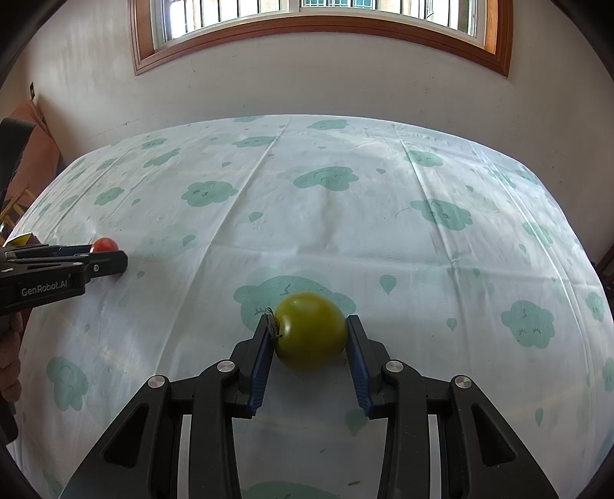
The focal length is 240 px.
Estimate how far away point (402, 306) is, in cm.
13.5
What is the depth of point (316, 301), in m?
0.104
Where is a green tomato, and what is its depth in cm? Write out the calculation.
Position in the image: (312, 324)
Opposite edges: (278, 331), (346, 329)
Size in the image = √((346 - 278)² + (331 - 329)²) = 68 px
Physical size ≈ 3.0 cm
Distance = focal length × physical size / size in the image = 240 × 3.0 / 68 = 10.6 cm
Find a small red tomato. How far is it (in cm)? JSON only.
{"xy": [105, 243], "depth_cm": 14.0}
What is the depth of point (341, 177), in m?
0.228
